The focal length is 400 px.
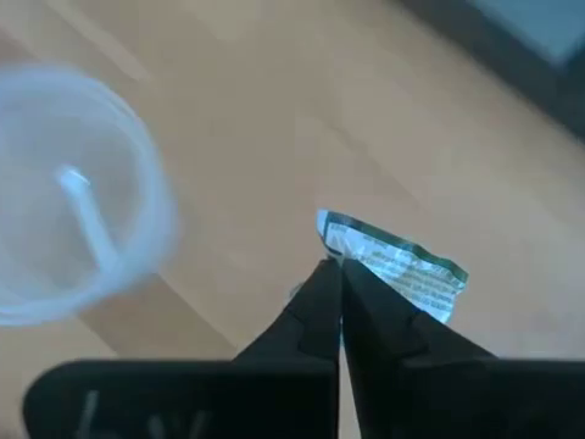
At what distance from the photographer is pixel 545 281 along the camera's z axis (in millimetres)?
242

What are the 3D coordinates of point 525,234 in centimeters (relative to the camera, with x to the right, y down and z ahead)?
(14.7, 1.0, 24.7)

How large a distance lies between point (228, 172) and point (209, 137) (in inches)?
1.09

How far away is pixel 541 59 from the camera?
254mm

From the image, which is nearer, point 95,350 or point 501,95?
point 95,350

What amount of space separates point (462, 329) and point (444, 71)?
170 mm

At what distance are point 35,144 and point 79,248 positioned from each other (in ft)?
0.252

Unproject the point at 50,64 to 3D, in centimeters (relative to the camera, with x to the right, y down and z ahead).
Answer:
(-16.5, -10.6, 26.7)

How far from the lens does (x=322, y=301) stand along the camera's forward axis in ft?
0.258

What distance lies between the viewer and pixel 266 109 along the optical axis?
263 mm

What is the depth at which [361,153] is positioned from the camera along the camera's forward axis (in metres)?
0.257

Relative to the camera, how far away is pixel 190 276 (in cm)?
24.1

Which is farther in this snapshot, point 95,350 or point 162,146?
point 162,146

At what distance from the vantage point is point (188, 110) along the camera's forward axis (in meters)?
0.262

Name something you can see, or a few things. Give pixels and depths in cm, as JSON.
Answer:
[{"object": "taller bin", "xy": [27, 200], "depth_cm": 24.8}]

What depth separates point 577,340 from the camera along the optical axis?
234 millimetres

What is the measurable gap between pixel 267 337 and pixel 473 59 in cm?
27.2
